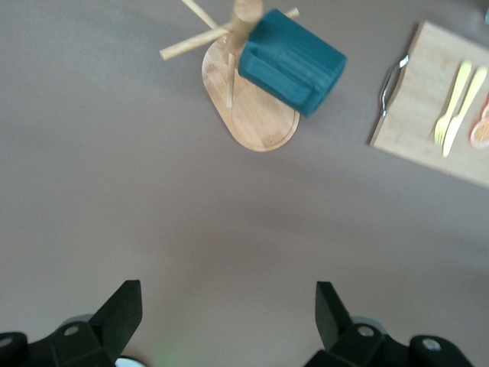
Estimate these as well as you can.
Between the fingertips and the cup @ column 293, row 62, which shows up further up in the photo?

The cup @ column 293, row 62

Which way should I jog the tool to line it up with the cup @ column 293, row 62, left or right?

Right

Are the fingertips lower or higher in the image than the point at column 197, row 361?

Higher

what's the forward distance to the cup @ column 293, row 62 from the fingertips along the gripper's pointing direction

5.7 in

